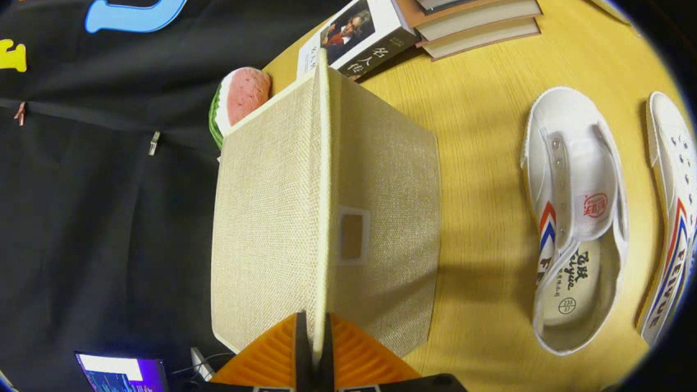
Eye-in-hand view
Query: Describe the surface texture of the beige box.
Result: It has a woven, fabric-like texture.
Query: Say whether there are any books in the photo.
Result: Yes, there are books.
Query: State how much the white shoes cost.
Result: The photo doesn't show a price, so I can't tell what the shoes cost.
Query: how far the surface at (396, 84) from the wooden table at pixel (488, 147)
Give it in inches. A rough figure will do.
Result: About 7 inches apart.
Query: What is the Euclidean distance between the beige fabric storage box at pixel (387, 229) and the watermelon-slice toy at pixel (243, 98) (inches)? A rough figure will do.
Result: About 20 inches.
